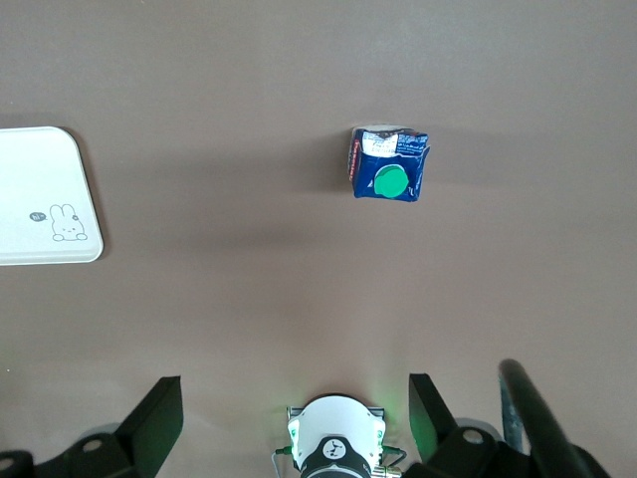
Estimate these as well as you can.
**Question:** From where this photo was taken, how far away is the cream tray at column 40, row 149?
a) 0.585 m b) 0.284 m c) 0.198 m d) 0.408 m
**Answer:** a)

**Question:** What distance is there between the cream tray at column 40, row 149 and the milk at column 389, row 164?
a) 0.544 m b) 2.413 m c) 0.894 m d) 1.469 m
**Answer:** a)

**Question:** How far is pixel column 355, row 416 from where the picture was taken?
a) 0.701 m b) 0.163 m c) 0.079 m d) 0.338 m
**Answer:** a)

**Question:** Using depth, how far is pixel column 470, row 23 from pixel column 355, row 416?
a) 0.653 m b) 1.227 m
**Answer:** a)

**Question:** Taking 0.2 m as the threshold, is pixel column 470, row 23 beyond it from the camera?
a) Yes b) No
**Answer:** a)

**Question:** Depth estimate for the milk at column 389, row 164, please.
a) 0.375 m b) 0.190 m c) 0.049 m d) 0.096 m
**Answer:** a)

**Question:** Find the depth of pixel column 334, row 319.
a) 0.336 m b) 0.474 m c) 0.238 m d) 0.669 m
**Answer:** d)

